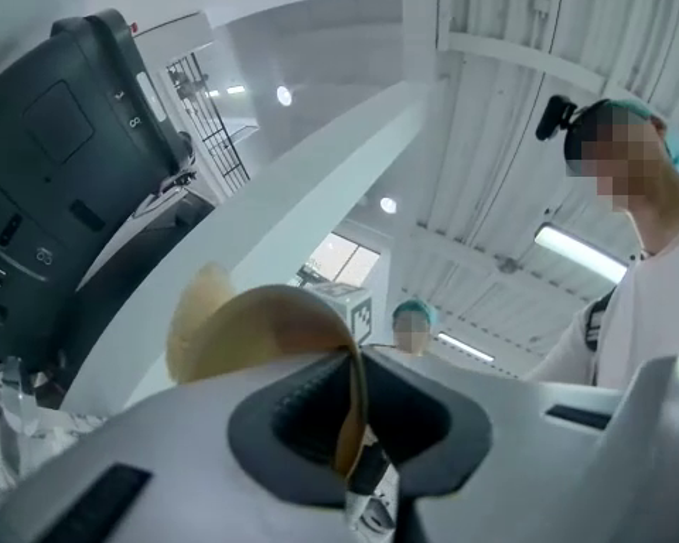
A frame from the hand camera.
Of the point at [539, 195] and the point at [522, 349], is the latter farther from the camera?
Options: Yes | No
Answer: Yes
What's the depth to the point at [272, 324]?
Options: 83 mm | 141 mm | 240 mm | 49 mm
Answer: 141 mm
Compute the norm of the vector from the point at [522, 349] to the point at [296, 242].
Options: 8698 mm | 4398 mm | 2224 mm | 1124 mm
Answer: 4398 mm
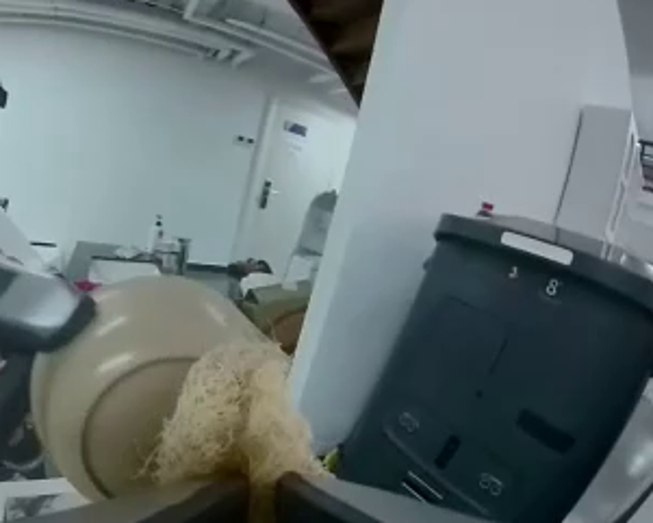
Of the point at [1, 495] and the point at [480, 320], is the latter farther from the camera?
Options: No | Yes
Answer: Yes
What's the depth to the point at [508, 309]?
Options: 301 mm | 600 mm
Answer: 600 mm
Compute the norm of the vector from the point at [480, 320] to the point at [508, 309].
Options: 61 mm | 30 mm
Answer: 61 mm
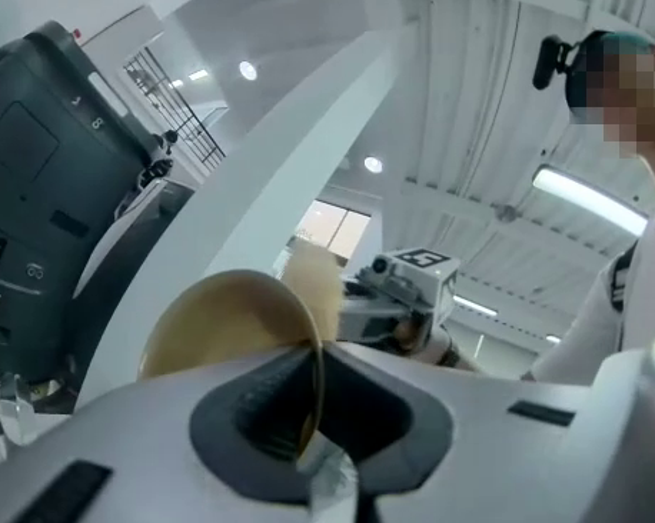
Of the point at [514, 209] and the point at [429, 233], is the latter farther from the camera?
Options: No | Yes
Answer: Yes
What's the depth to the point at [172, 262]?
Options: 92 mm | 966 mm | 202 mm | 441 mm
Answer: 441 mm
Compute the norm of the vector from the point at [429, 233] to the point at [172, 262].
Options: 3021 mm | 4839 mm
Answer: 3021 mm
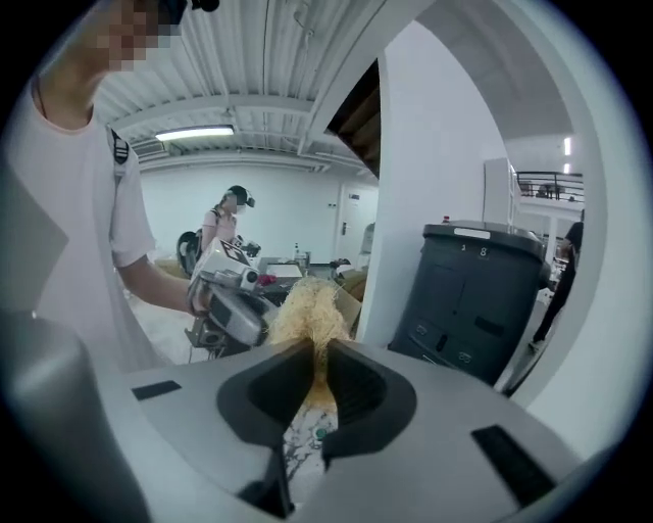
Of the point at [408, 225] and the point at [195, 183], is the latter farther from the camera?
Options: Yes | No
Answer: Yes
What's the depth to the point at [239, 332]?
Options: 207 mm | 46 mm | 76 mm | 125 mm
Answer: 125 mm
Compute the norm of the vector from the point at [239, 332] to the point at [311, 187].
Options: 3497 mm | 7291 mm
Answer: 3497 mm
